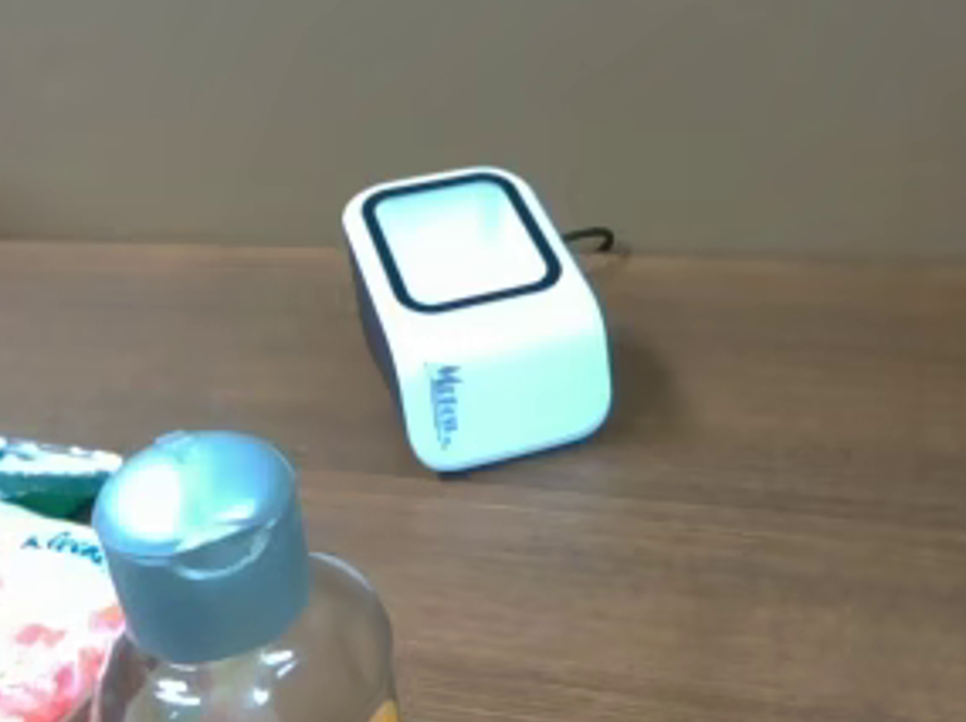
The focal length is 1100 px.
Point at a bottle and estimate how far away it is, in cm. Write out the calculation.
Position in the image: (242, 720)
Edges: (97, 696), (389, 655)
Apparent span = √((389 - 97)² + (696 - 655)²) = 295 px
Real span ≈ 5.0 cm
Distance from the camera = focal length × real span / apparent span = 1100 × 5.0 / 295 = 18.6 cm
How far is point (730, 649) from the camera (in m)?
0.356
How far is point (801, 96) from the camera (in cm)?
58.2
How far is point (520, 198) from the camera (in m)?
0.504
